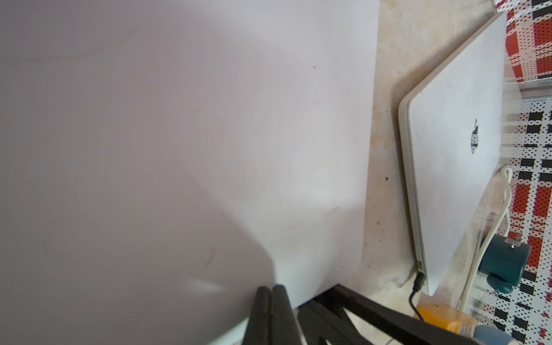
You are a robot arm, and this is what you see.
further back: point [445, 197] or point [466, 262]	Point [466, 262]
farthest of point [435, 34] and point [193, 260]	Point [435, 34]
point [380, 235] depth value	7.4 in
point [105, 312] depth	2.3 in
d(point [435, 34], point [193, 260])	10.4 in
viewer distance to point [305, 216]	4.2 in
